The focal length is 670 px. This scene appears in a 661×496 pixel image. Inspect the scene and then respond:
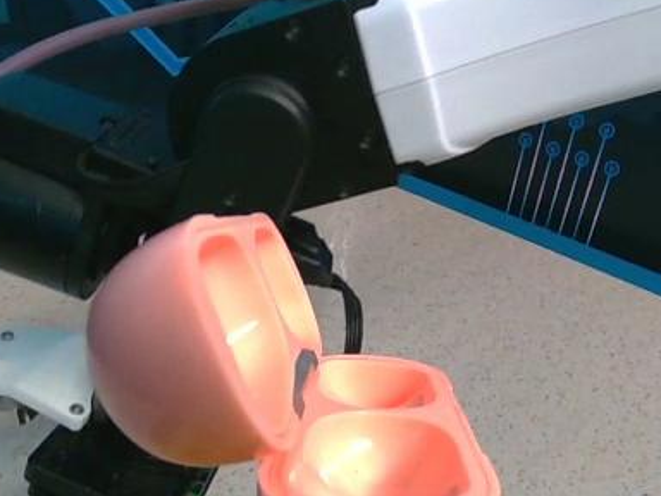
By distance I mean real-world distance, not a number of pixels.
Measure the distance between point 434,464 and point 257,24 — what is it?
15.8 cm

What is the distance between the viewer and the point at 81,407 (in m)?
0.277

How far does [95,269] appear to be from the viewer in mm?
241

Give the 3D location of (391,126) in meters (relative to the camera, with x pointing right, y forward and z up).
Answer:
(0.018, 0.203, 0.036)

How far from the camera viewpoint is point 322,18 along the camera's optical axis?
192 mm

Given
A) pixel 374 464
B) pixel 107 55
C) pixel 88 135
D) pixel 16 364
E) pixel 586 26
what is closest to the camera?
pixel 374 464

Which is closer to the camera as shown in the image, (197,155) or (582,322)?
(197,155)

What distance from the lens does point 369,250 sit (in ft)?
2.356

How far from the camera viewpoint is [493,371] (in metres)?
0.549

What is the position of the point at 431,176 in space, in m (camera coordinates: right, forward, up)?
(0.138, 0.922, 0.096)

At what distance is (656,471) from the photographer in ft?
1.501

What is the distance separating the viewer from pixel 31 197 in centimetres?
23.3

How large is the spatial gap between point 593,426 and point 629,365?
0.327 ft

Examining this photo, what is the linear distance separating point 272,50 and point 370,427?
15.0 centimetres

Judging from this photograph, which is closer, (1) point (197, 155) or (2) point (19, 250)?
(1) point (197, 155)

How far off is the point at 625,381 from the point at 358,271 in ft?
0.889

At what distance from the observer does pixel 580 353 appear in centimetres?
57.9

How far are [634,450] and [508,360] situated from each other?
0.411ft

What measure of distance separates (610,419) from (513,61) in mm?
397

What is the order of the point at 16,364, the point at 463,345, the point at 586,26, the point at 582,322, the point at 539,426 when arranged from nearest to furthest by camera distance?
the point at 586,26 < the point at 16,364 < the point at 539,426 < the point at 463,345 < the point at 582,322

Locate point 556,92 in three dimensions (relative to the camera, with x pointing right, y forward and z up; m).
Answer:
(0.067, 0.199, 0.046)

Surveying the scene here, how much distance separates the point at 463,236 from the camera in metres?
0.766

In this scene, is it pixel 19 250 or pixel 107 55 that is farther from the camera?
pixel 107 55
